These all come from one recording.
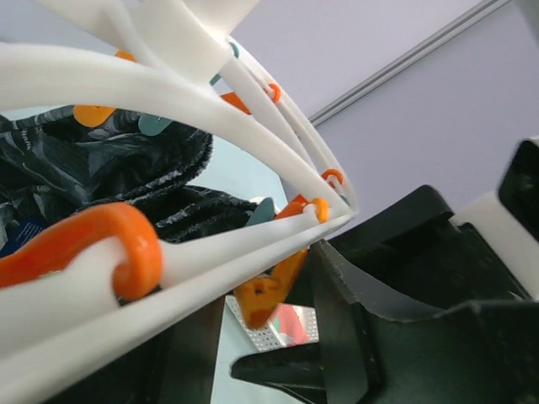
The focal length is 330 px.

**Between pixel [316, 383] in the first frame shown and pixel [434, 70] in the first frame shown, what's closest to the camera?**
pixel [316, 383] in the first frame shown

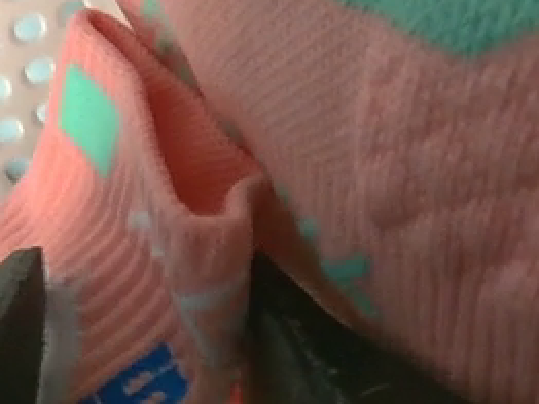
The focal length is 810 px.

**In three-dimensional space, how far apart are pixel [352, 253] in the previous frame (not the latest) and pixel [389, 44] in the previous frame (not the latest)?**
77.5 centimetres

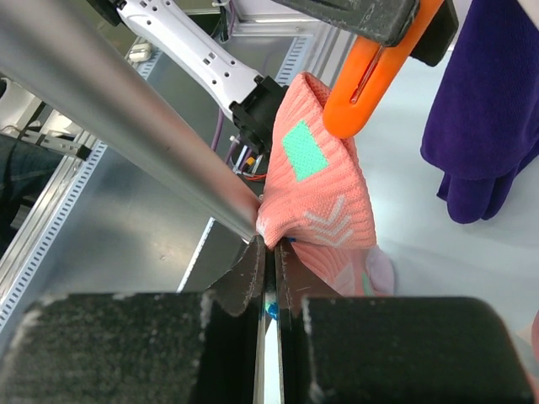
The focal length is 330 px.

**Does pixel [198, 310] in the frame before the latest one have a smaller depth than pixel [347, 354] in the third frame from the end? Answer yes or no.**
no

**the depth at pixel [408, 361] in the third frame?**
3.2 centimetres

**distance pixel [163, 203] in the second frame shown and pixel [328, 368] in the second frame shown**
4.3 centimetres

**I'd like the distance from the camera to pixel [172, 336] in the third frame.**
3.4 centimetres

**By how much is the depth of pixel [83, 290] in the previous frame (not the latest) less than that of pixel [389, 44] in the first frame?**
63.2 centimetres

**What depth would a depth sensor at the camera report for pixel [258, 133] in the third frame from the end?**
9.8 centimetres

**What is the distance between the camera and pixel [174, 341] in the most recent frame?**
3.4 centimetres

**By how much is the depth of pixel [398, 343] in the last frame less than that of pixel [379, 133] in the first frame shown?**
83.7 centimetres

